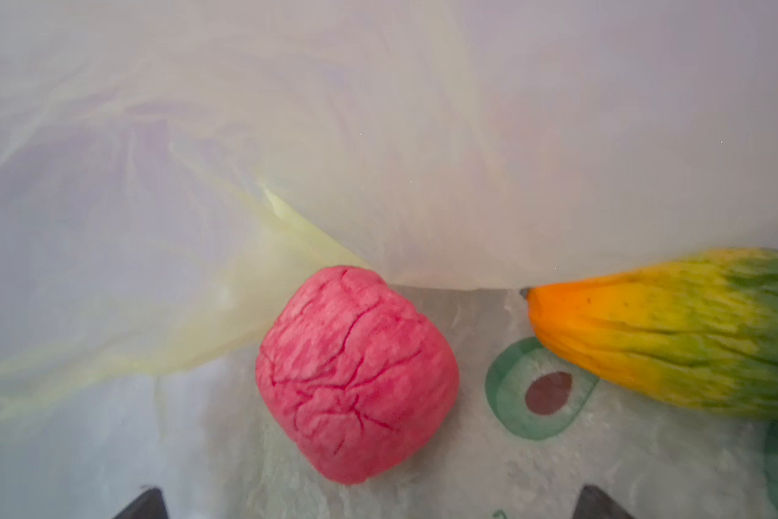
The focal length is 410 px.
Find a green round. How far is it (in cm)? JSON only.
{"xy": [525, 362], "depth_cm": 16.6}
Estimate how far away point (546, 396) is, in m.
0.16
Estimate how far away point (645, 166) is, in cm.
19.5
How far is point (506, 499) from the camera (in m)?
0.14
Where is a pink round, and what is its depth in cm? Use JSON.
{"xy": [357, 364], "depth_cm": 12.1}
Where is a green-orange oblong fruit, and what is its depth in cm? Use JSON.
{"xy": [763, 334], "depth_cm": 11.2}
